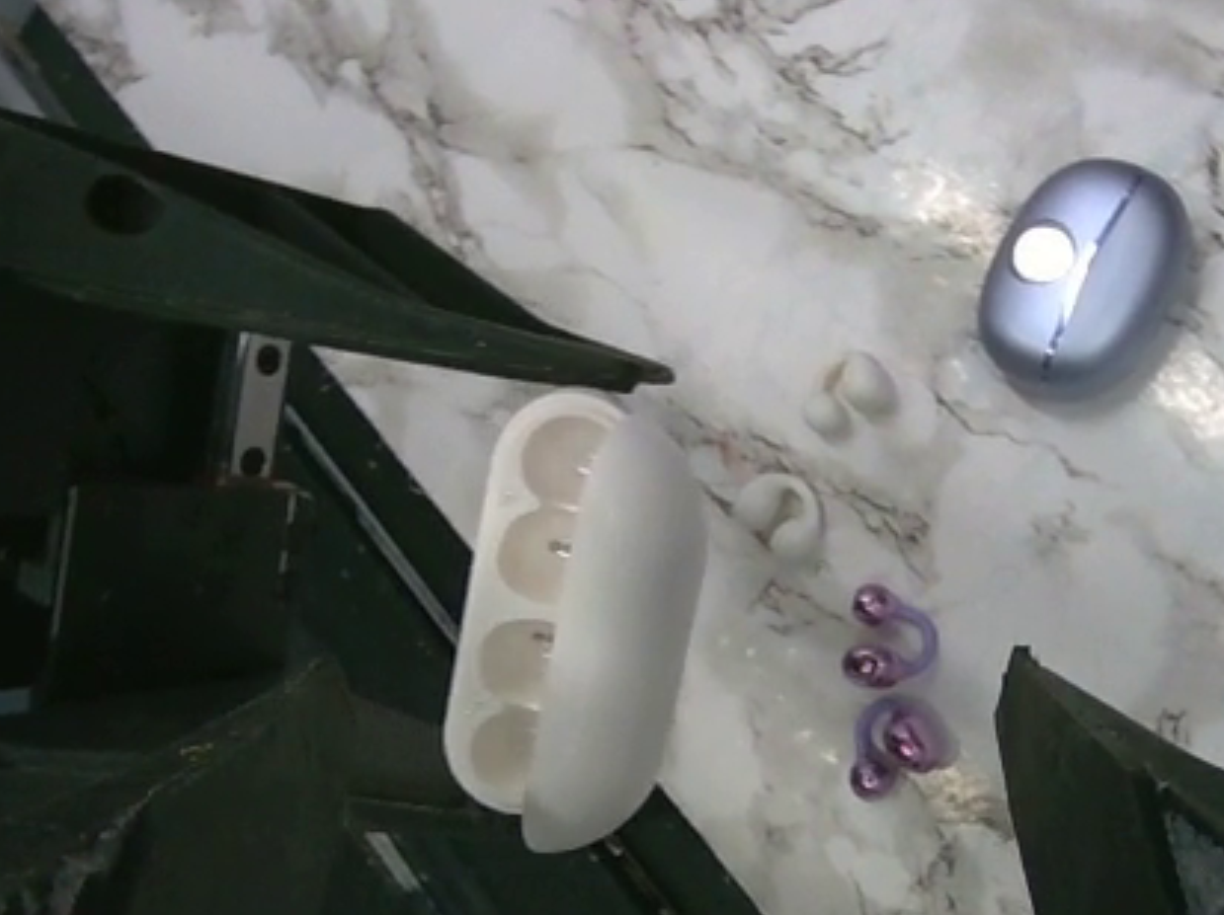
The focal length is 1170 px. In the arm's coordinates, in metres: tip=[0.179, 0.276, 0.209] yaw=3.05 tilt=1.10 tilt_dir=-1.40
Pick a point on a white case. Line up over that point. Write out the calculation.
White case: pixel (588, 546)
Spot straight below the gripper: (1017, 706)
Gap right in the picture ≈ -0.017 m
Gap up in the picture ≈ 0.022 m
Picture right, in the arm's axes = (cos(yaw), sin(yaw)) = (cos(3.05), sin(3.05)) = (-0.996, 0.091)
Picture up, in the arm's axes = (-sin(yaw), cos(yaw)) = (-0.091, -0.996)
Move = gap right · picture right + gap up · picture up = -0.017 · (-0.996, 0.091) + 0.022 · (-0.091, -0.996) = (0.015, -0.023) m
Goal = tip + move = (0.179, 0.276) + (0.015, -0.023) = (0.194, 0.253) m
Length of the move = √(0.015² + (-0.023)²) = 0.027 m
Lined up already (within 0.02 m)? 0.027 ≥ 0.02, so no
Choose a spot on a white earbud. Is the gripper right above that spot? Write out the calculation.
White earbud: pixel (775, 507)
Spot straight below the gripper: (1017, 706)
Gap right in the picture ≈ -0.070 m
Gap up in the picture ≈ 0.063 m
Picture right, in the arm's axes = (cos(yaw), sin(yaw)) = (cos(3.05), sin(3.05)) = (-0.996, 0.091)
Picture up, in the arm's axes = (-sin(yaw), cos(yaw)) = (-0.091, -0.996)
Move = gap right · picture right + gap up · picture up = -0.070 · (-0.996, 0.091) + 0.063 · (-0.091, -0.996) = (0.064, -0.069) m
Goal = tip + move = (0.179, 0.276) + (0.064, -0.069) = (0.243, 0.207) m
Length of the move = √(0.064² + (-0.069)²) = 0.094 m
Lined up (within 0.02 m)? 0.094 ≥ 0.02, so no
